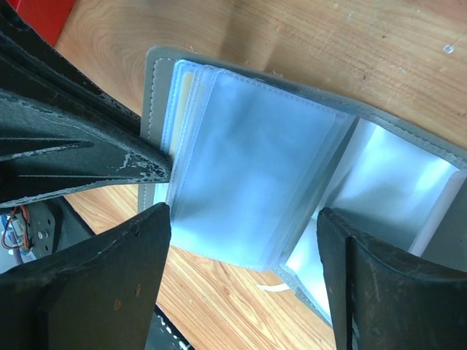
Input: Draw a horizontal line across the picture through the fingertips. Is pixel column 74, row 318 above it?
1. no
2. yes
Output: 1
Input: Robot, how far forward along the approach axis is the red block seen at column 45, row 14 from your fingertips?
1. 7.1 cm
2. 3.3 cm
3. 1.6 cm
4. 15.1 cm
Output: 4
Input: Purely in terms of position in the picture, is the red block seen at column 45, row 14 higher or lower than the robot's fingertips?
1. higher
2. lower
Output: 1
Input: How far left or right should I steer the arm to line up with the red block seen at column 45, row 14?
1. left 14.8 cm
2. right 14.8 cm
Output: 1
